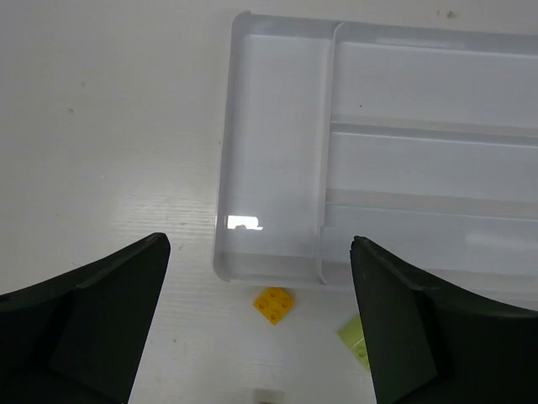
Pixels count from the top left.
The distance from the fingertips to the small translucent yellow-orange studded brick is 7.9 inches.
The side of the gripper that the white shallow plastic tray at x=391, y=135 is on is the right.
The distance between the camera and the white shallow plastic tray comes out to 13.9 inches.
